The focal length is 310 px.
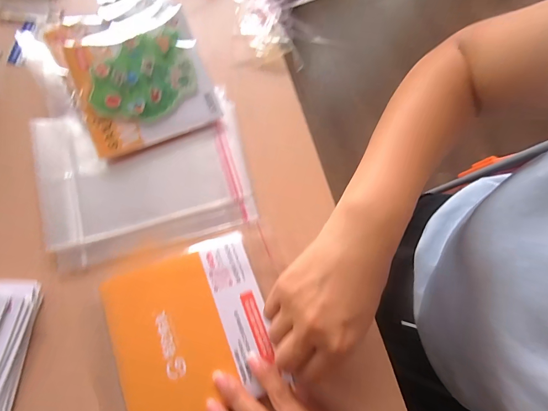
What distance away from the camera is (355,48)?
1.217m

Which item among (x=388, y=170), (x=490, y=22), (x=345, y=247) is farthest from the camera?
(x=490, y=22)

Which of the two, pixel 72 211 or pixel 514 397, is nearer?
pixel 514 397

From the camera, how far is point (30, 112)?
13.41 inches

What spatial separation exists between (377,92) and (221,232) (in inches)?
45.21

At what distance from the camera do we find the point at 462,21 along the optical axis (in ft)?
4.531

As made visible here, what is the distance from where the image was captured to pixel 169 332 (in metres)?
0.265

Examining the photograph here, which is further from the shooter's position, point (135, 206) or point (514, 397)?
point (135, 206)

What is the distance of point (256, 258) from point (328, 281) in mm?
89

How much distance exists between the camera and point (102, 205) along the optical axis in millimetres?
303

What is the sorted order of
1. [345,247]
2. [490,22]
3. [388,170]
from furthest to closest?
1. [490,22]
2. [388,170]
3. [345,247]

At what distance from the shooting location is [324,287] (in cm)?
21.4

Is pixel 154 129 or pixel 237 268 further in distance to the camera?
pixel 154 129

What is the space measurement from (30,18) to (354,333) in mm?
509

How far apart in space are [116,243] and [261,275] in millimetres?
143

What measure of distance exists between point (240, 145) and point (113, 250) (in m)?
0.162

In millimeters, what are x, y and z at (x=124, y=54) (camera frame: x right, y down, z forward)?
(-158, -159, 325)

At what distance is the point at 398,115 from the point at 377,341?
0.628ft

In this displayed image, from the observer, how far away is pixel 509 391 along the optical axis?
0.238 m

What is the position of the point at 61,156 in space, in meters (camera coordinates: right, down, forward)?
(-0.220, -0.051, 0.314)

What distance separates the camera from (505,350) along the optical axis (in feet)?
0.780

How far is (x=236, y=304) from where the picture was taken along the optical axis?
0.271 metres

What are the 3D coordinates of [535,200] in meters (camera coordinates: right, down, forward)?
(0.171, -0.003, 0.214)
